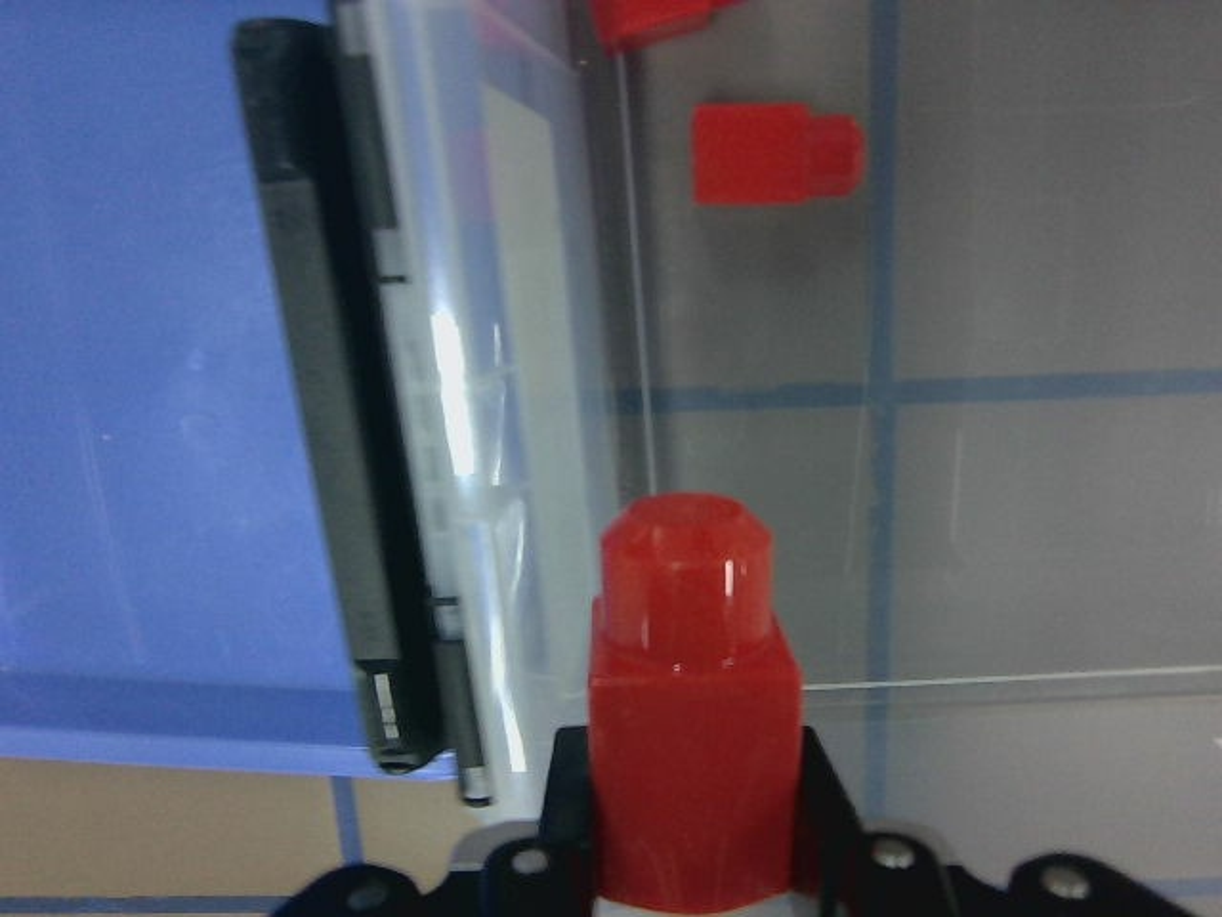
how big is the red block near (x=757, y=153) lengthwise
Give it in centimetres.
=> approximately 5.8 centimeters
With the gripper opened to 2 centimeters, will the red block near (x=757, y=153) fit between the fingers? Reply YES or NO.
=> NO
